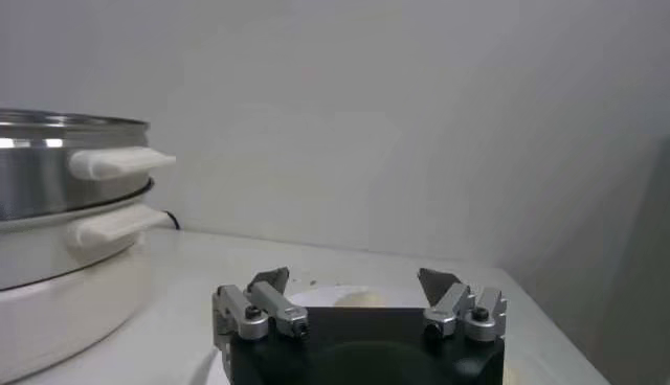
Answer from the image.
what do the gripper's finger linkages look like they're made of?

They look like silver-grey metal.

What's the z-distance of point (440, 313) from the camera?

15.6 centimetres

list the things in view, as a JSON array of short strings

["stacked pot or steamer", "gripper", "white plate", "pale food-like item", "white tabletop", "wall"]

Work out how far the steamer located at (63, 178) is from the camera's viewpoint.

27.8 centimetres

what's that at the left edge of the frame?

a stacked pot or steamer with white handles

